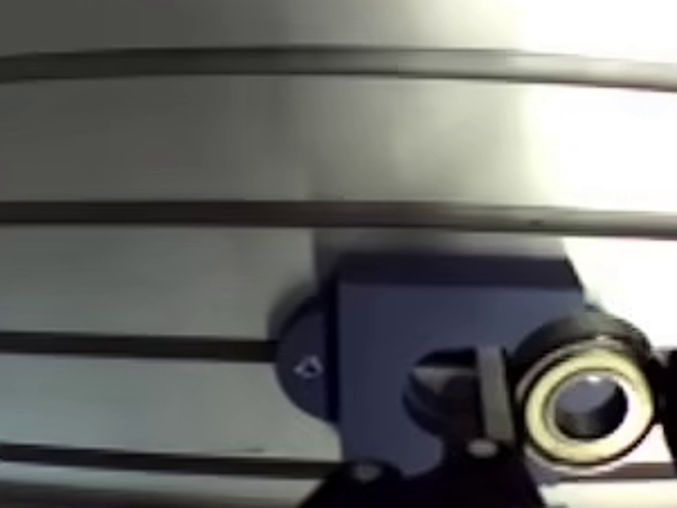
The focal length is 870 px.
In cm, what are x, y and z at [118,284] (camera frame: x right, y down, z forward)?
(-7.6, 1.0, 29.0)

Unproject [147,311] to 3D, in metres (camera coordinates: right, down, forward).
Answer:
(-0.066, 0.019, 0.292)

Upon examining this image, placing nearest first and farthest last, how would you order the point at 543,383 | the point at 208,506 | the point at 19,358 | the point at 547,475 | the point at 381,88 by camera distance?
the point at 543,383, the point at 381,88, the point at 547,475, the point at 19,358, the point at 208,506

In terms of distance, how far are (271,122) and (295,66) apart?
1.9 centimetres

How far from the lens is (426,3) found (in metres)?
0.248

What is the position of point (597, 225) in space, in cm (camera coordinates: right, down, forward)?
(8.5, -1.0, 27.8)

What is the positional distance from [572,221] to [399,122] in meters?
0.067

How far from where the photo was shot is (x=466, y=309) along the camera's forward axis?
0.845 feet

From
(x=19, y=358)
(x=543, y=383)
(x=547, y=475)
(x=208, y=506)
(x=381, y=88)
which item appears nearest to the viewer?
(x=543, y=383)

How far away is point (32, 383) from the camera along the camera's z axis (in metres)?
0.308

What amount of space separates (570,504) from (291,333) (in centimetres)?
12.9

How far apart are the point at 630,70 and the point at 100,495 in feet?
0.829

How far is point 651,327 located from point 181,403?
0.553ft

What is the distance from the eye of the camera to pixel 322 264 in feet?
0.925

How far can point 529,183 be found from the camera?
26.6 centimetres

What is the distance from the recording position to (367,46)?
0.254 metres

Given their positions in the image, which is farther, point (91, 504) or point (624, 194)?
point (91, 504)

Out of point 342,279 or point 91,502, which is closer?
point 342,279

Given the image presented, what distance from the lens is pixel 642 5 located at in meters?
0.242

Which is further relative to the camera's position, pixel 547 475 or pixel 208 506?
pixel 208 506

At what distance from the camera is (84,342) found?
12.01 inches

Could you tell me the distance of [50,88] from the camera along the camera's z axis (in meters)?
0.265

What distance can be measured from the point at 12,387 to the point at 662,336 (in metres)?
0.239
